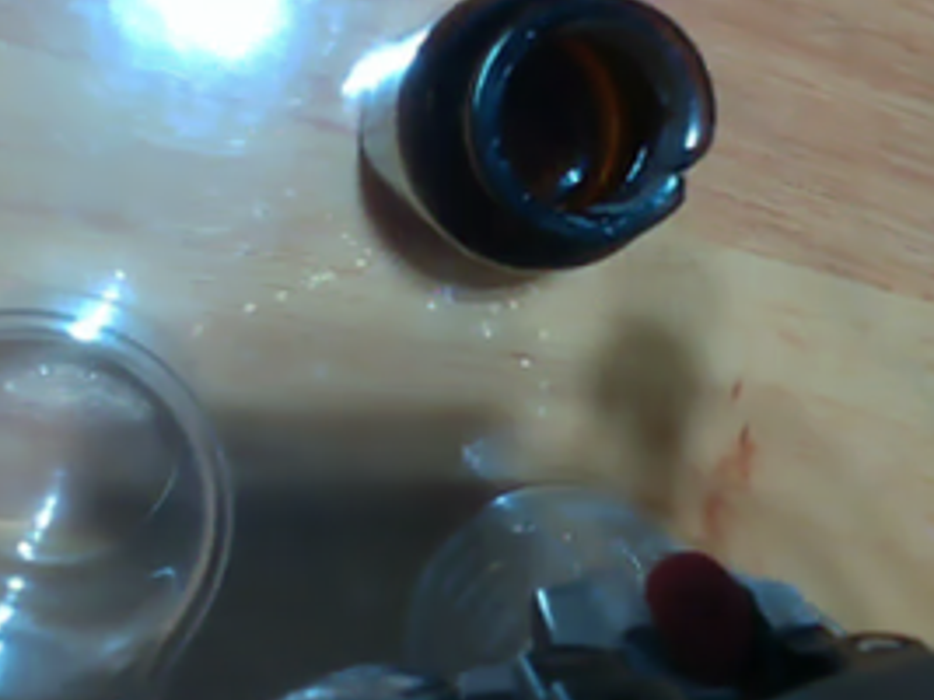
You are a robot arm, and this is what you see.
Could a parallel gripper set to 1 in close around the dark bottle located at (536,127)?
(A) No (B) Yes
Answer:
A
